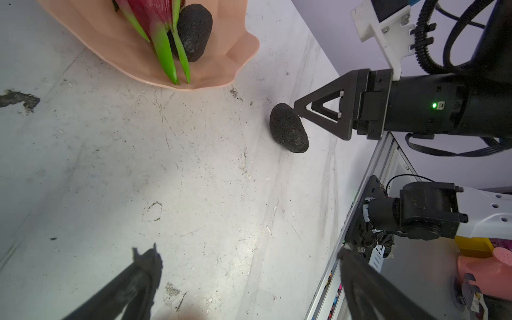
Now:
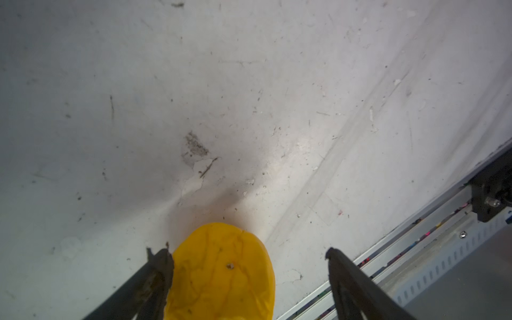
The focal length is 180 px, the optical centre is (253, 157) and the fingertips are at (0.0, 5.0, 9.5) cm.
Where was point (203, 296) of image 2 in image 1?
out of view
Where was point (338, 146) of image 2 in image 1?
[257, 254]
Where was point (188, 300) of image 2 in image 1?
out of view
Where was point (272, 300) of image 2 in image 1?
out of view
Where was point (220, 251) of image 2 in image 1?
out of view
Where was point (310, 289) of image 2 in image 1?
out of view
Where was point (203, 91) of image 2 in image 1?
[173, 255]
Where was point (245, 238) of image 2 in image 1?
out of view
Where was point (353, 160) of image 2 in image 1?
[269, 259]
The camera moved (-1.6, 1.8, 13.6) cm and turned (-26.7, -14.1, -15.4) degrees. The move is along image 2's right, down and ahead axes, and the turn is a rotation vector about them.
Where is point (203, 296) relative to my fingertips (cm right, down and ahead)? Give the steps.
In image 1: out of view, so can't triangulate
Depth ≈ 8.7 cm
Right of the camera ≈ -2.4 cm
Down from the camera ≈ 6.3 cm
From the fingertips = (right, down, depth) − fingertips = (-2.4, 6.3, 8.7) − (0.0, 5.0, 9.5) = (-2.4, 1.3, -0.8) cm
Between the fingers? maybe
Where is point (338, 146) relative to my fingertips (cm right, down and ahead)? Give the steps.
In image 1: (257, 254)
Lens distortion: small
Without the rotation = (257, 254) rotated by (26.7, 14.1, 15.4) degrees = (286, 167)
Disparity in x = 286 − 338 = -52 px
Pixels from centre = 286 − 253 = 33 px
Depth = (focal length × move right − pixels from centre × move ahead) ÷ disparity = (180 × (-1.6) − 33 × 13.6) ÷ (-52) = (-288 − 448.8) ÷ (-52) = -736.8 ÷ (-52) = 14.2 cm
Right of the camera = (x − centre x) × depth ÷ focal length = (338 − 253) × 14.2 ÷ 180 = 6.7 cm
Down from the camera = (y − centre y) × depth ÷ focal length = (146 − 157) × 14.2 ÷ 180 = -0.9 cm
From the fingertips = (right, down, depth) − fingertips = (6.7, -0.9, 14.2) − (0.0, 5.0, 9.5) = (6.7, -5.9, 4.7) cm
Between the fingers? no
